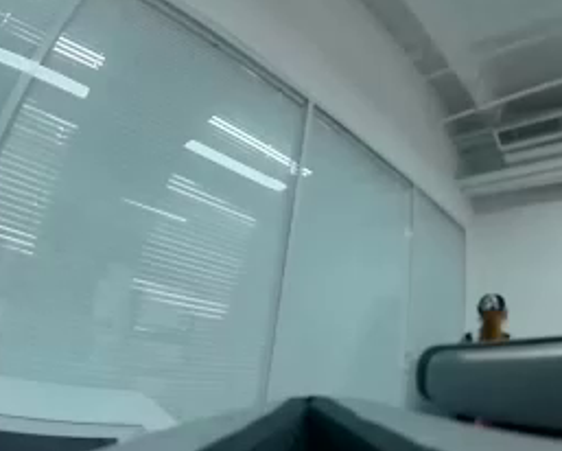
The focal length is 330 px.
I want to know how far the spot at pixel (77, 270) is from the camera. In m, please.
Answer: The spot at pixel (77, 270) appears at a camera distance of 0.924 meters.
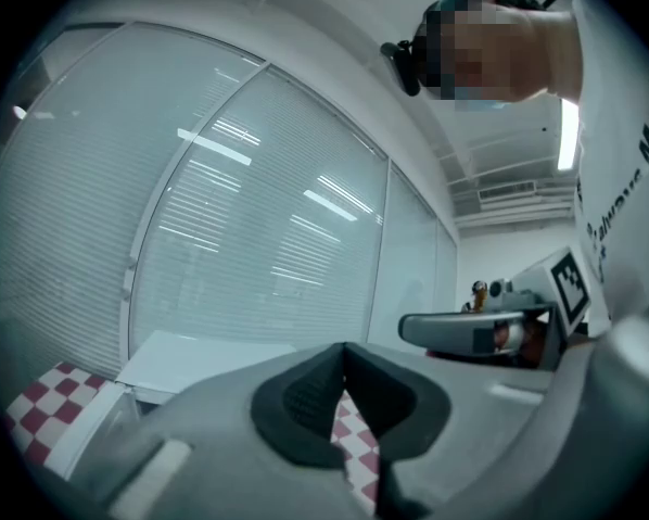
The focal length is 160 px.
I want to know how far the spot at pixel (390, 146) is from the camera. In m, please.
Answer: The spot at pixel (390, 146) appears at a camera distance of 1.322 meters.
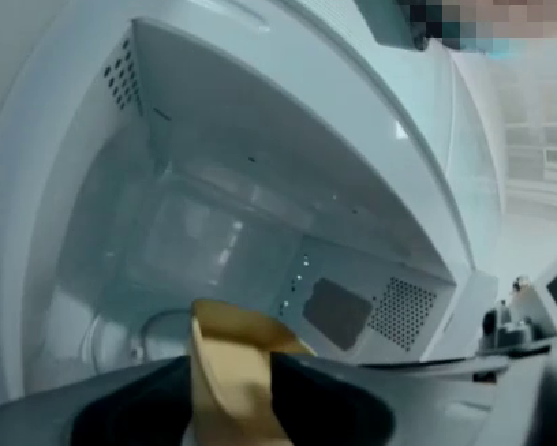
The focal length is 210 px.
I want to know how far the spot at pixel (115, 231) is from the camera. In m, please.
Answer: The spot at pixel (115, 231) appears at a camera distance of 0.193 meters.
